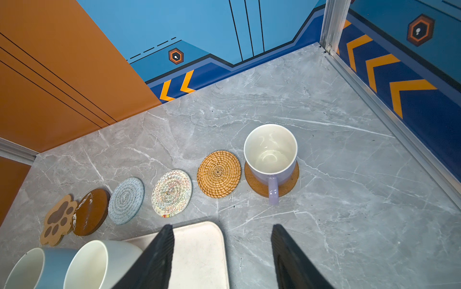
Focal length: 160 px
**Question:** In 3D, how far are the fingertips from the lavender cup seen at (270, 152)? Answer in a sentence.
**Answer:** From the end effector fingertips to the lavender cup seen at (270, 152) it is 262mm.

